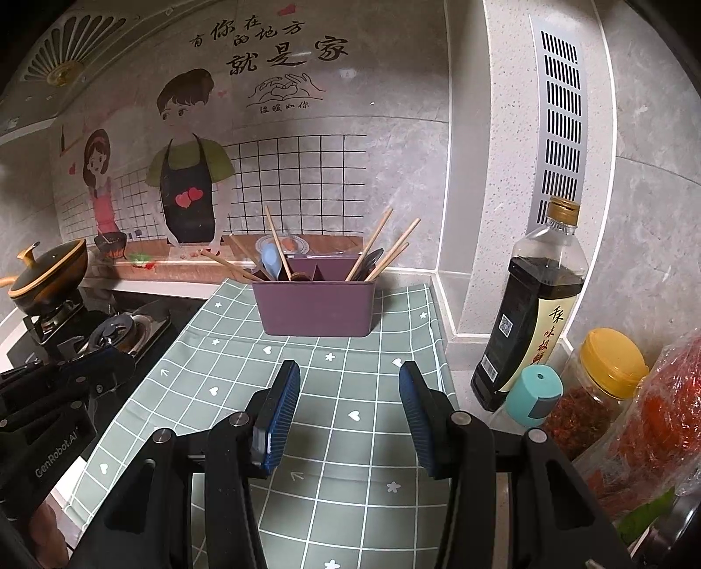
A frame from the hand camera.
Prompt: What is the distance between the camera and the spot at pixel <141, 401>?
(A) 0.464 meters (B) 0.285 meters
Response: B

Prompt: What is the distance between the camera and the spot at pixel <445, 151>?
(A) 0.801 meters (B) 0.400 meters
Response: B

Prompt: What is the distance between the camera and the spot at pixel <548, 234>?
(A) 0.207 meters (B) 0.113 meters
Response: A

